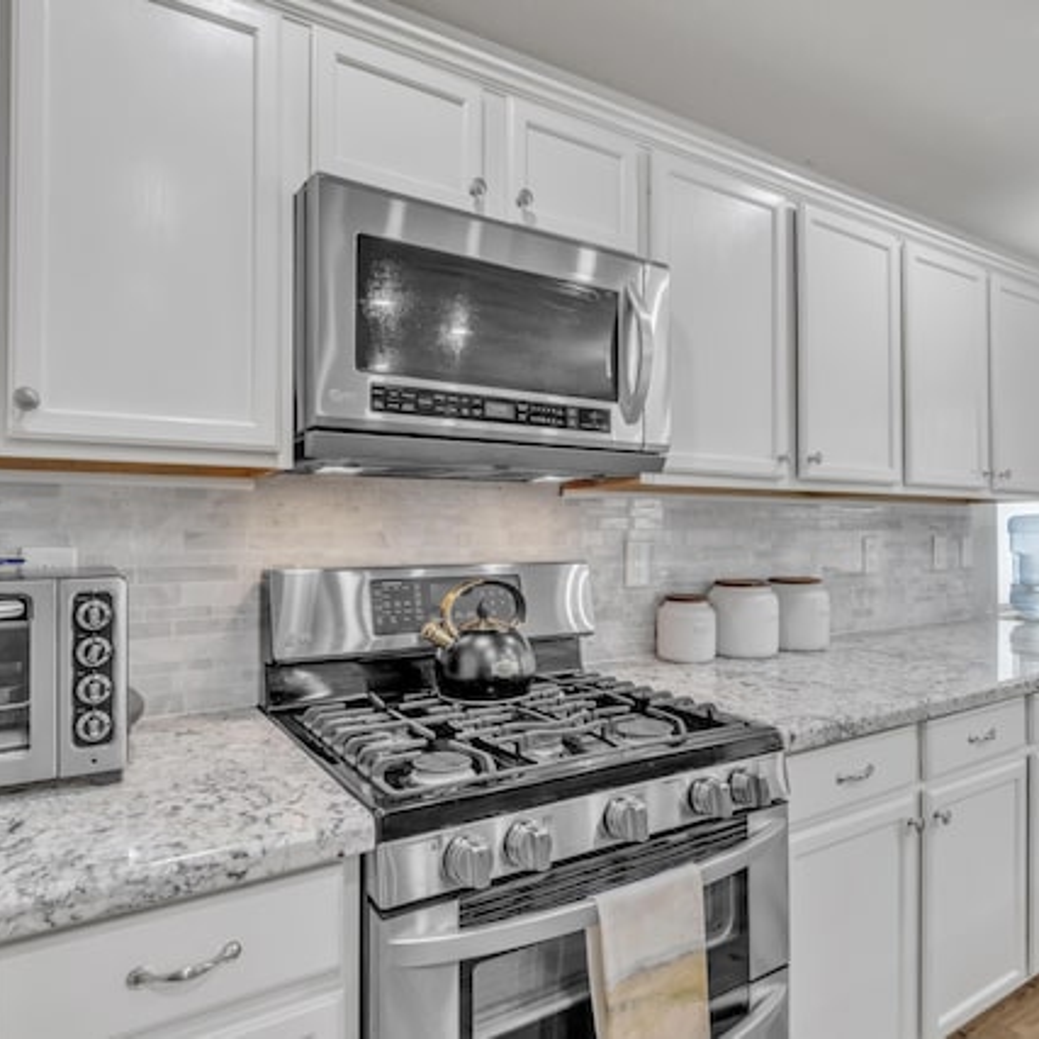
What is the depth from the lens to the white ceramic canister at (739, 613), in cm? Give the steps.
Edge pixels: (744, 578), (744, 659)
Physical span across the view ~ 23.4 cm
Apparent span = 659 - 578 = 81 px
Focal length ~ 800 px
Distance from the camera = focal length * physical span / apparent span = 800 * 23.4 / 81 = 231.1 cm
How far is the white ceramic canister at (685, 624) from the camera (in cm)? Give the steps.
Edge pixels: (685, 593), (685, 664)
Physical span across the view ~ 19.7 cm
Apparent span = 664 - 593 = 71 px
Distance from the camera = focal length * physical span / apparent span = 800 * 19.7 / 71 = 222.0 cm
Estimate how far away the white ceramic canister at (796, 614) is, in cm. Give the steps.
Edge pixels: (800, 576), (800, 652)
Physical span across the view ~ 23.4 cm
Apparent span = 652 - 576 = 76 px
Distance from the camera = focal length * physical span / apparent span = 800 * 23.4 / 76 = 246.3 cm
